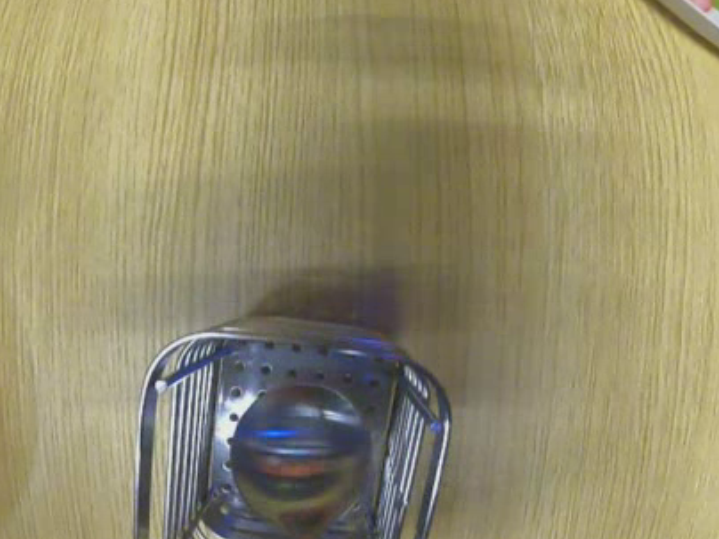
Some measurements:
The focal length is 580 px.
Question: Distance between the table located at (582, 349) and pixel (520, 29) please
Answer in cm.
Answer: 17.4

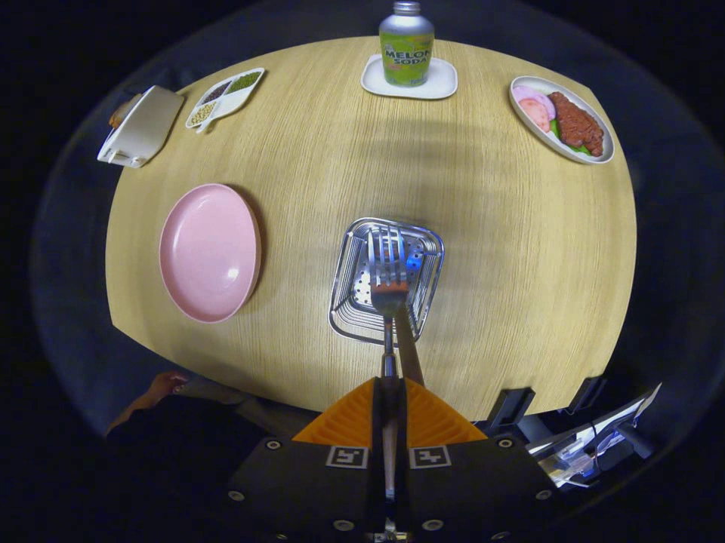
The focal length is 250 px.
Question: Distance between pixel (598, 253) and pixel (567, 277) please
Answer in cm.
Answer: 7.7

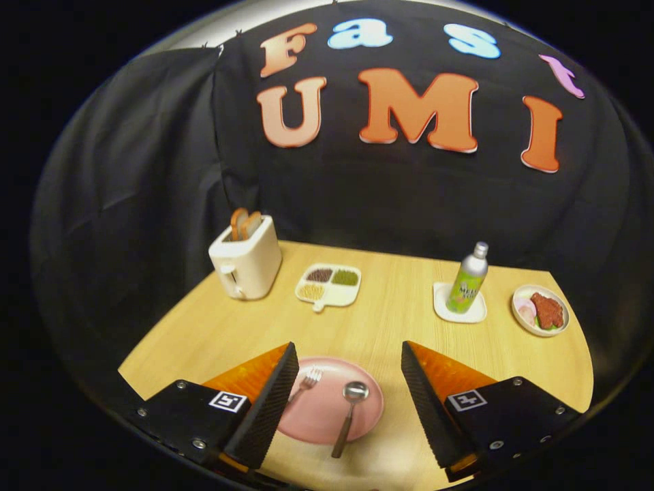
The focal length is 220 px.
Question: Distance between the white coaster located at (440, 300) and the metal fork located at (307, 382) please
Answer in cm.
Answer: 37.9

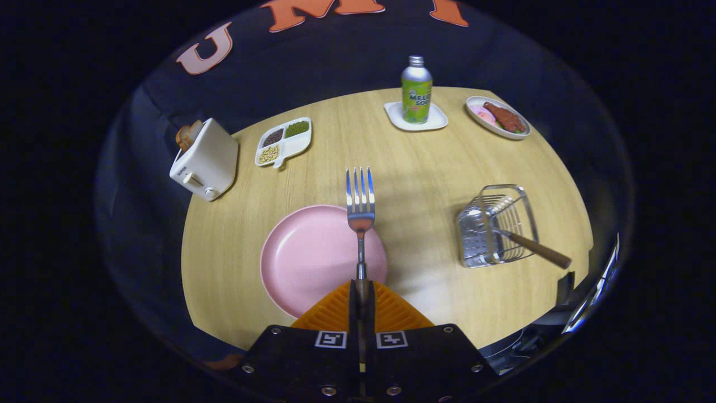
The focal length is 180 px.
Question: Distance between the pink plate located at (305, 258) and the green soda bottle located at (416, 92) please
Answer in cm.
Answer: 40.8

